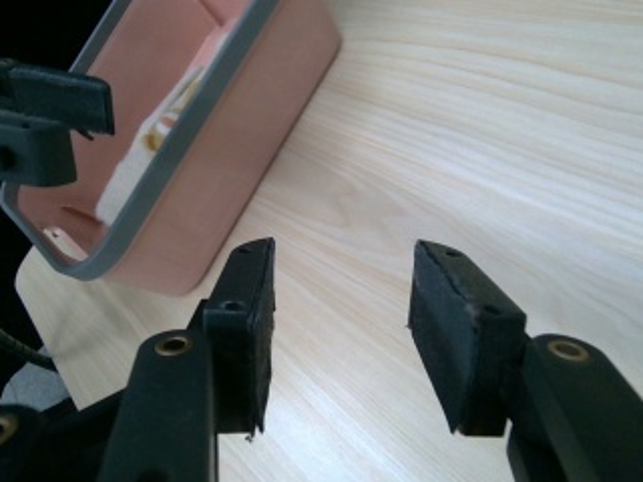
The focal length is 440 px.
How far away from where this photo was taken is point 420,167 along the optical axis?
0.27 meters

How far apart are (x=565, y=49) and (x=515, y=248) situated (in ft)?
0.39

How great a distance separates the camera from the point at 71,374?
359mm

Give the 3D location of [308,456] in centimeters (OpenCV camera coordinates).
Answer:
(-0.7, 11.7, 23.5)

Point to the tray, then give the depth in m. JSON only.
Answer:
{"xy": [207, 151], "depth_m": 0.275}

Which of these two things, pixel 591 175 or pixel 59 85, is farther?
pixel 591 175

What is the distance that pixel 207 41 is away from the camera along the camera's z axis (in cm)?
42.9

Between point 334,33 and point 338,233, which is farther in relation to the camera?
point 334,33

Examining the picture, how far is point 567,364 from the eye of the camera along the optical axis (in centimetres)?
6.4

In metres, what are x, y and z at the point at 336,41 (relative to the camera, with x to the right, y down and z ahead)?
(0.011, -0.151, 0.329)

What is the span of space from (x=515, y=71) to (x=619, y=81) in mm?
52

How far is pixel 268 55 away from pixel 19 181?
0.18m

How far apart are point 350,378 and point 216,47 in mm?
343

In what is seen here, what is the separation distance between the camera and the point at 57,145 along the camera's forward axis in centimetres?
14.5

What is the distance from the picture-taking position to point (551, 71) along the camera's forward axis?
0.810 feet

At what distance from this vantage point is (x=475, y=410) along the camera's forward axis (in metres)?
0.07

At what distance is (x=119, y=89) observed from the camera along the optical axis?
0.39 metres

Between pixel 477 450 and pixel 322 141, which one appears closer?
pixel 477 450
